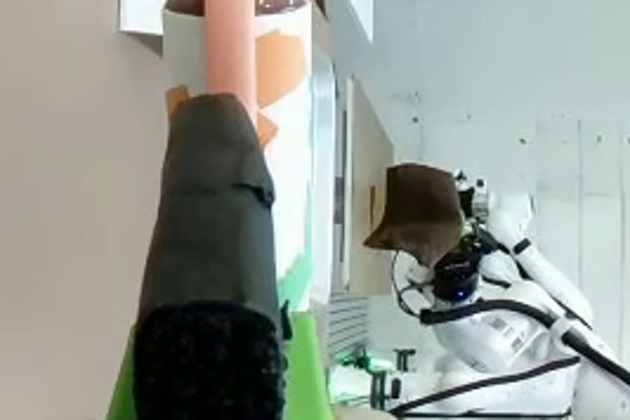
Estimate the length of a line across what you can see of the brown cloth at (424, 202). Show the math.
Actual size ≈ 13.2 cm
Opposite edges: (408, 251), (436, 168)
Size in pixels = √((436 - 408)² + (251 - 168)²) = 88 px
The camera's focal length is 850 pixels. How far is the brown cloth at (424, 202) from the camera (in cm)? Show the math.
Distance from the camera = focal length · actual size / size in pixels = 850 · 13.2 / 88 = 127.5 cm
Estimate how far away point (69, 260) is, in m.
0.500
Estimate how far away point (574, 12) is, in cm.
394.1
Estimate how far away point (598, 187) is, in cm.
377.9
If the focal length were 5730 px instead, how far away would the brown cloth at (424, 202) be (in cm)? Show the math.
Distance from the camera = focal length · actual size / size in pixels = 5730 · 13.2 / 88 = 859.5 cm
